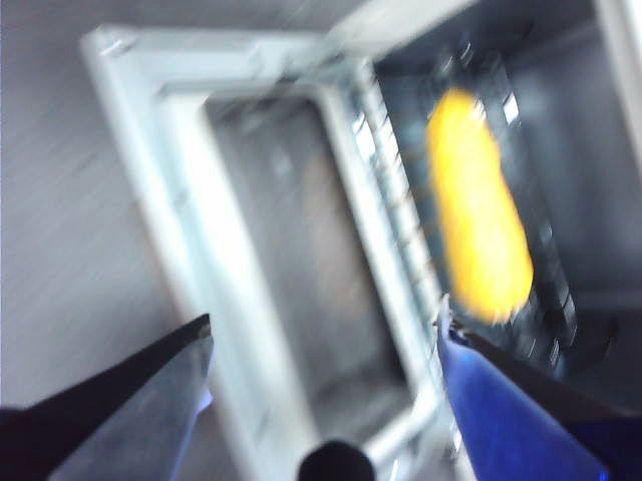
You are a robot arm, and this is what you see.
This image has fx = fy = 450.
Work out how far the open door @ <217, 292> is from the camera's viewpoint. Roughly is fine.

The open door @ <217, 292> sits about 26 cm away.

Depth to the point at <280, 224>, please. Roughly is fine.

Estimated at 30 cm.

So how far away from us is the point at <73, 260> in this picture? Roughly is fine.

Roughly 22 cm from the viewpoint.

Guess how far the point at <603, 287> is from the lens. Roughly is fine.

41 cm or so.

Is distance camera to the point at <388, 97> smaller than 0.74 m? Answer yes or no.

Yes

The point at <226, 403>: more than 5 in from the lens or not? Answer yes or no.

Yes

